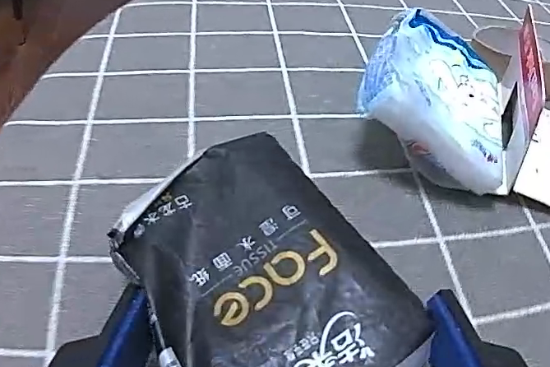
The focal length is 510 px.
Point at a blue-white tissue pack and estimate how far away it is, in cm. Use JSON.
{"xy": [426, 82], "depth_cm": 16.6}
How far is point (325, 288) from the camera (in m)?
0.107
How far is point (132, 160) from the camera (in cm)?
17.7
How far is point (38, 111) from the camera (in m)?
0.190
